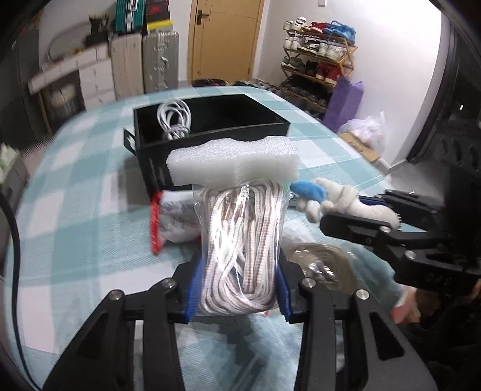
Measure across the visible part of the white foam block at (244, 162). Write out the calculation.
True span ≈ 8.0 cm
Endpoints: (168, 168), (299, 158)
Apparent span = sqrt((299 - 168)^2 + (168 - 158)^2) = 131 px
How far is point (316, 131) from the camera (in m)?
0.39
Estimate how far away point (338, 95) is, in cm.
106.2
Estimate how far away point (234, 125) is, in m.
0.31
